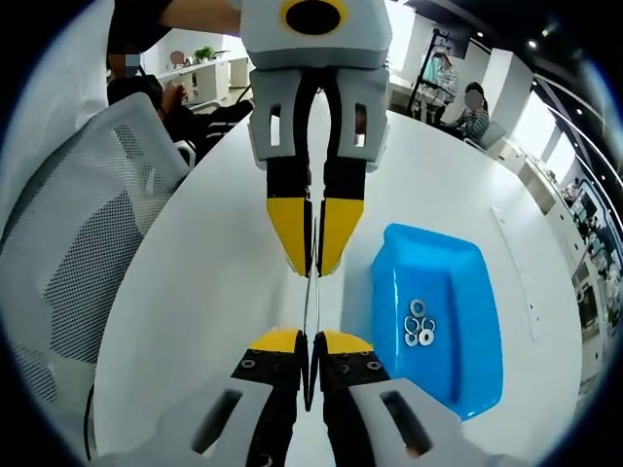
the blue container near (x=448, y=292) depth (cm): 19
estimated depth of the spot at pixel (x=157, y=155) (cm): 21
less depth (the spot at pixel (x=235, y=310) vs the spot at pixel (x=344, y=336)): spot at pixel (x=344, y=336)
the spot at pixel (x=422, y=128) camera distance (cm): 54
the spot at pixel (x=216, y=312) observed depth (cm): 15
